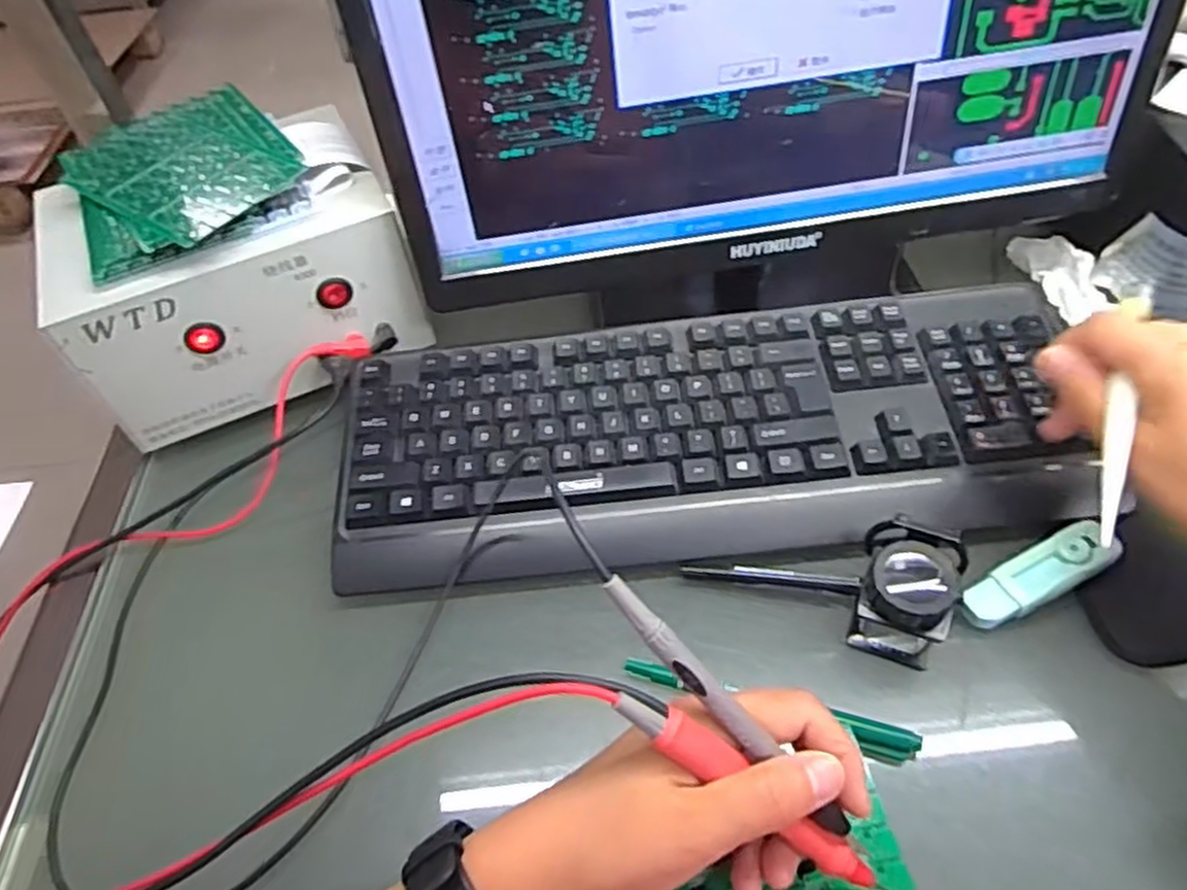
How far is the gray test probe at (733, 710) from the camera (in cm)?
27.7
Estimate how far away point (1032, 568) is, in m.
0.39
